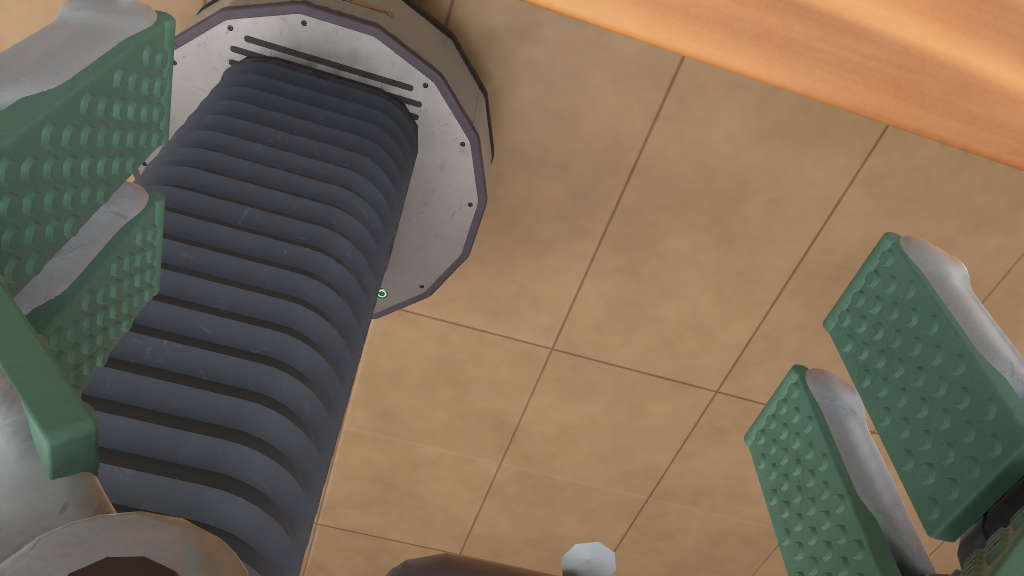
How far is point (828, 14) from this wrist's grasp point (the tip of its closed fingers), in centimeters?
38.8

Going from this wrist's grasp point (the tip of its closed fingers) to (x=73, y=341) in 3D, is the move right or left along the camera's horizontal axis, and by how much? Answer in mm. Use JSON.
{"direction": "left", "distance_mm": 59}

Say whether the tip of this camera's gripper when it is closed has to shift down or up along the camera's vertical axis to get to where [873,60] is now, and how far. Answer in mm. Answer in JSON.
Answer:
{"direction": "up", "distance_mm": 126}

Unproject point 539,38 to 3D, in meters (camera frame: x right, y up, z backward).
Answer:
(0.049, 0.446, -1.437)

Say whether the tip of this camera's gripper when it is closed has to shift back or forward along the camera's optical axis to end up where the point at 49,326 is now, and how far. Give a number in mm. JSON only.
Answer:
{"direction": "back", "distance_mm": 34}

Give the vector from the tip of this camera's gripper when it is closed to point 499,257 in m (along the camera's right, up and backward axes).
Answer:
(-0.026, 0.061, -1.586)

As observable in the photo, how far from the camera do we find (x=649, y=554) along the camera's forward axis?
232.1 cm

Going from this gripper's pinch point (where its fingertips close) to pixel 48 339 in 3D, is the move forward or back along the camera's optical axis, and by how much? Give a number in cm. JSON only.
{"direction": "back", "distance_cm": 3.4}

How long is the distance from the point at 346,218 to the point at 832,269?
3.809ft

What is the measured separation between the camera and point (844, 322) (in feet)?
0.439

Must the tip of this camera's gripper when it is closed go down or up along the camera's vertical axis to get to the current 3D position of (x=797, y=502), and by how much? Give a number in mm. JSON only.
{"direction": "down", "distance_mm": 41}

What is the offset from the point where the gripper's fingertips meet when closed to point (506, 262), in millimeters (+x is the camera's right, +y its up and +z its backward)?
(-11, 50, -1593)

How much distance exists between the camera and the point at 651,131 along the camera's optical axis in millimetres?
1535

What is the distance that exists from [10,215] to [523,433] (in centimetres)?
199.7

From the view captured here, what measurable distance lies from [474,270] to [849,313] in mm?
1618

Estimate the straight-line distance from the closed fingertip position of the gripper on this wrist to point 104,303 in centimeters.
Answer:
6.2

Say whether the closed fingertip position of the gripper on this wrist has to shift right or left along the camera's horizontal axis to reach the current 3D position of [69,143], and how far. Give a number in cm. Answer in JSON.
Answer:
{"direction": "left", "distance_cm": 4.9}

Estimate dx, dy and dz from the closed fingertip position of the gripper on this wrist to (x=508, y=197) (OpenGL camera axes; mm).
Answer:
(-6, 179, -1497)

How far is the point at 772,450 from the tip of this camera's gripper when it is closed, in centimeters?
6.0

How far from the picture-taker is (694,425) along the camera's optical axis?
200.2cm
